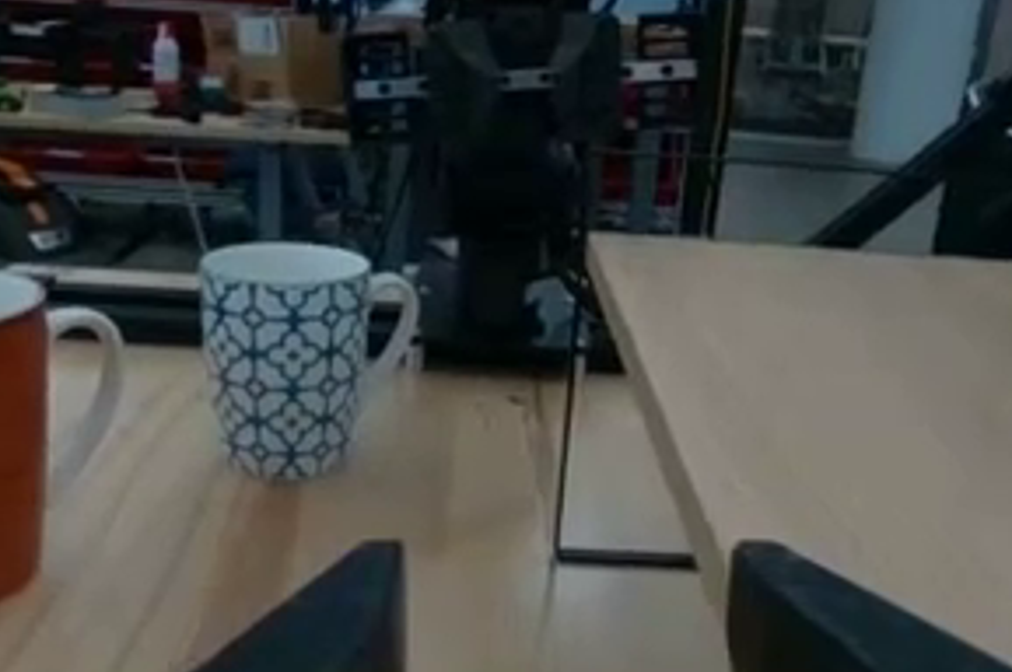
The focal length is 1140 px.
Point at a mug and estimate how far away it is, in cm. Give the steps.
Location: (285, 292)
Opposite edges: (309, 246), (309, 477)
Size in pixels = 477 − 246 = 231 px
True size ≈ 11.8 cm
Depth = focal length × true size / size in pixels = 1140 × 11.8 / 231 = 58.2 cm
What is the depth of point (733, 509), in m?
0.234
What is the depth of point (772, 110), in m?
4.721
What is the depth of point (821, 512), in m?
0.237
